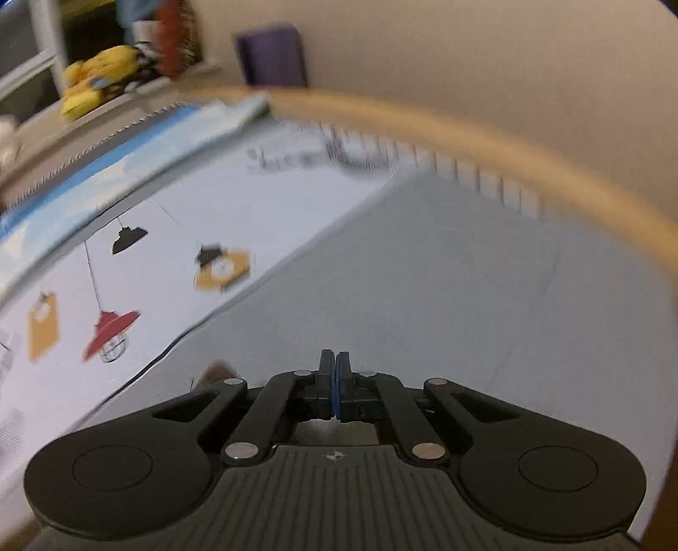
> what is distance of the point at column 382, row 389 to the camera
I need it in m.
Approximately 0.089m.
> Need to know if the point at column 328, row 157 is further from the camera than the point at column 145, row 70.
No.
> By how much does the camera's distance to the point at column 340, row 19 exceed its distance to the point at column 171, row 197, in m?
Approximately 0.306m.
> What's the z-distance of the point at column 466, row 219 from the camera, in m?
Approximately 0.318m.
